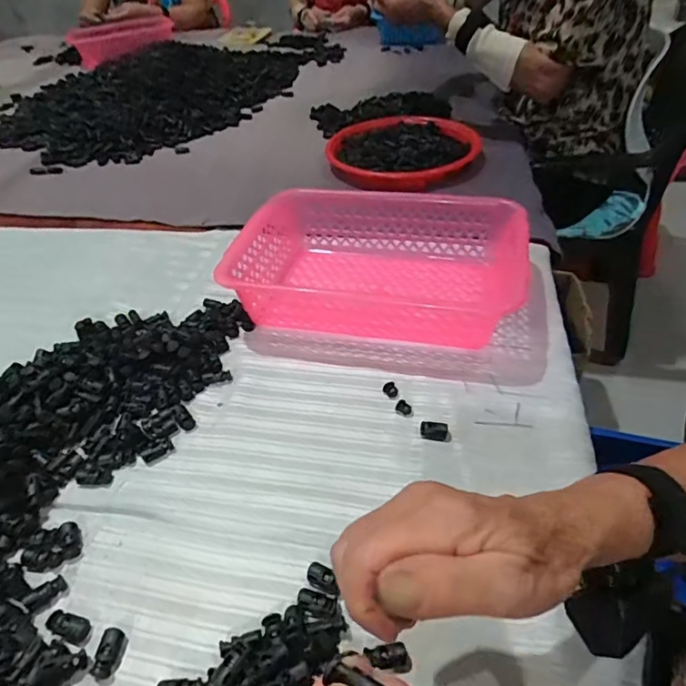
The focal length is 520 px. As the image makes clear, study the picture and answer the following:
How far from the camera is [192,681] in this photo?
0.315m

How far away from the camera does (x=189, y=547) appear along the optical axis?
1.261 ft

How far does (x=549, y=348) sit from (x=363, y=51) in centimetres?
84.5

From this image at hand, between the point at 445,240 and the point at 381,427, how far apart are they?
252mm

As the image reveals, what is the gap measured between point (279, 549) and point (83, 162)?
843mm

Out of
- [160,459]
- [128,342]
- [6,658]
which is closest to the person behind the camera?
[6,658]

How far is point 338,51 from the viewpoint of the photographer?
1079 millimetres

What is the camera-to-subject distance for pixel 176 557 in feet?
1.247

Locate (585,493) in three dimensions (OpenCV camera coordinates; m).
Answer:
(0.118, 0.074, 0.251)

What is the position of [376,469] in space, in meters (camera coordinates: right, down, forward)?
(0.027, 0.103, 0.417)

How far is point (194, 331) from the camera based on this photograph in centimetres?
54.0

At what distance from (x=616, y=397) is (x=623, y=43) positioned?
605 millimetres

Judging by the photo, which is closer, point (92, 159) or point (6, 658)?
point (6, 658)

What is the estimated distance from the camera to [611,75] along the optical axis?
2.109 ft

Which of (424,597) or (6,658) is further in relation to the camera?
(6,658)

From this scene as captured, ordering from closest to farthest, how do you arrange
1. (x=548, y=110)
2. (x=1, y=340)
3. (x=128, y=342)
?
(x=128, y=342) < (x=1, y=340) < (x=548, y=110)

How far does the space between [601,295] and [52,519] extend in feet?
3.418

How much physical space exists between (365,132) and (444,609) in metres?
0.736

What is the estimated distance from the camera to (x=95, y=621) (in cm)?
34.7

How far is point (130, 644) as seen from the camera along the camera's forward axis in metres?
0.336

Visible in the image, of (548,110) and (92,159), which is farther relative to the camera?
(92,159)

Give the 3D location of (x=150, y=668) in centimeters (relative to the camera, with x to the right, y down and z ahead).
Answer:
(-12.2, 20.6, 32.6)

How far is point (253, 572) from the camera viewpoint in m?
0.369
